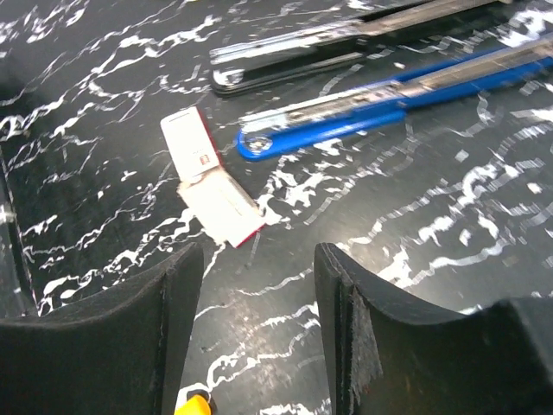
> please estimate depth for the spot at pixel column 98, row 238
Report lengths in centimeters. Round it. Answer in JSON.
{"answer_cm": 33}
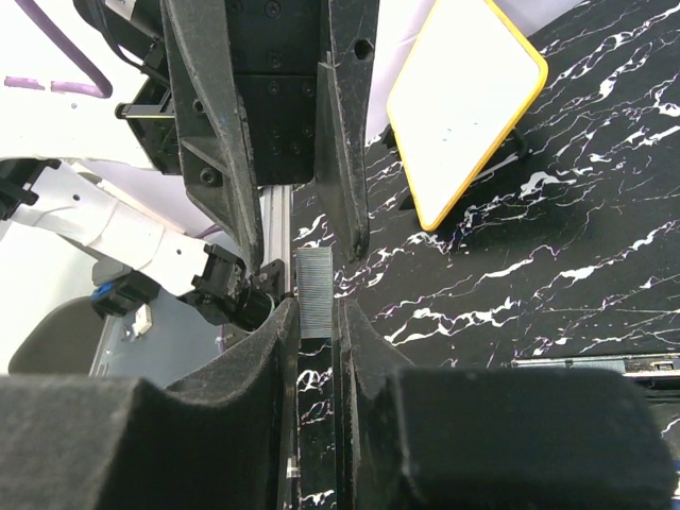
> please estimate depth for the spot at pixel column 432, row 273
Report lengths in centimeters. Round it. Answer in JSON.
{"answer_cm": 49}
